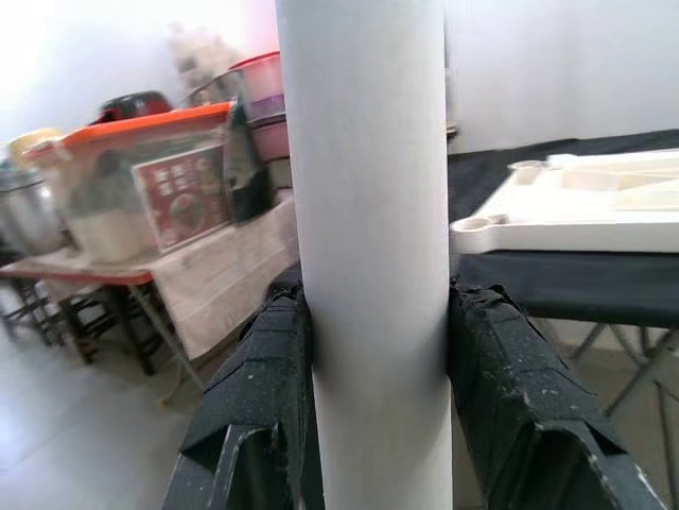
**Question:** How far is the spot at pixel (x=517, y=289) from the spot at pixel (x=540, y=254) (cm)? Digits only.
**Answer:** 10.1

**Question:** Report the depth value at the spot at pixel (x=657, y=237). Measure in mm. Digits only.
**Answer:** 480

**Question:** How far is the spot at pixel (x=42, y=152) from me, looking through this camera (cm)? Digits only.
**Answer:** 91.1

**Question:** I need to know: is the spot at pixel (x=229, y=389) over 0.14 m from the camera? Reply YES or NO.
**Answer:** NO

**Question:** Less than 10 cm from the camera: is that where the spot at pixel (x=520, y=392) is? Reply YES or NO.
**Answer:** YES

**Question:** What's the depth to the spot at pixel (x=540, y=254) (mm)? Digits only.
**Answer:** 537

